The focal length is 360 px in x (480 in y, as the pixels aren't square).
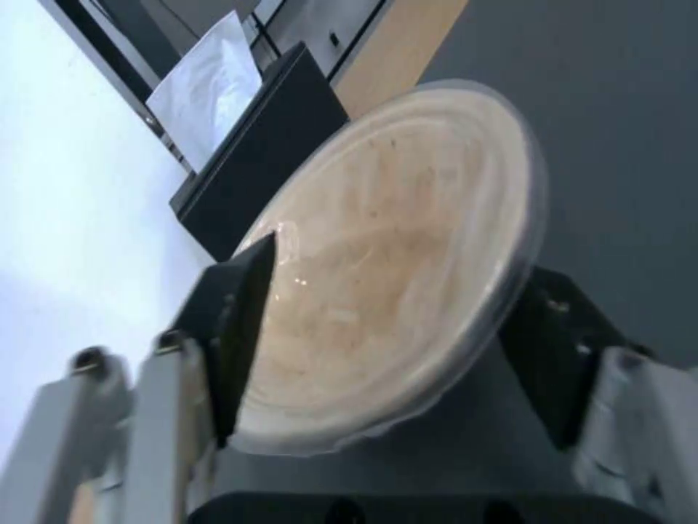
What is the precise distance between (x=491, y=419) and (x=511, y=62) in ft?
0.70

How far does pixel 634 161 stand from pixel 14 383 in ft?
2.14

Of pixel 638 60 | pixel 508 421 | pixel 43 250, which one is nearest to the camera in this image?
pixel 508 421

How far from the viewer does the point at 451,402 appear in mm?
164

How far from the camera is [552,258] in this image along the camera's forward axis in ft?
0.55

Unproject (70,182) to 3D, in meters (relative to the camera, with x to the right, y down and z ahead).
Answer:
(-0.354, -0.078, 0.442)

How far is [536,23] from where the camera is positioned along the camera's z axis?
0.902 ft

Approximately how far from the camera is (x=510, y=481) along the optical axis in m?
0.13

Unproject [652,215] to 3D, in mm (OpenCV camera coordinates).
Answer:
(128, -15, 148)

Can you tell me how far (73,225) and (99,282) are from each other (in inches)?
2.49

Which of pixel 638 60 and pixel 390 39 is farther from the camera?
pixel 390 39

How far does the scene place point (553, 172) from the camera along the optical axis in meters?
0.19

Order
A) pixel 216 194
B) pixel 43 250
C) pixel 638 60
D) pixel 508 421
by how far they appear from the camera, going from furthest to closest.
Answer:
pixel 43 250
pixel 216 194
pixel 638 60
pixel 508 421

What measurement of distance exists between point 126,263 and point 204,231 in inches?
7.79

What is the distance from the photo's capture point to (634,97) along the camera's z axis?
184 millimetres

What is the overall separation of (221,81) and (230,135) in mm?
59

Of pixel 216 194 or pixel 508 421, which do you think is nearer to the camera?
pixel 508 421

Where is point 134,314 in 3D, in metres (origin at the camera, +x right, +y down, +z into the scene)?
(-0.309, 0.054, 0.500)

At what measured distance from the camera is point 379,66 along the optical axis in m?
0.48

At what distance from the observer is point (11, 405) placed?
0.45 meters

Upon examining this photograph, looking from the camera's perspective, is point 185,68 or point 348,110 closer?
point 185,68

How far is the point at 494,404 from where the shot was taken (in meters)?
0.15

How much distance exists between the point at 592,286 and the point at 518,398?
4.8 centimetres
